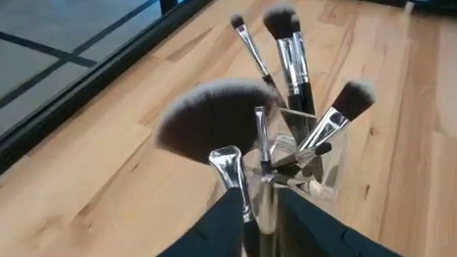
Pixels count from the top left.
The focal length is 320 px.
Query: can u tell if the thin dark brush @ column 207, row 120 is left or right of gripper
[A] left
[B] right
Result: A
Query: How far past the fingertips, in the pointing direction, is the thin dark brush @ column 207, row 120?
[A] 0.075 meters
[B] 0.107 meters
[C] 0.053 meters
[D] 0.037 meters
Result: A
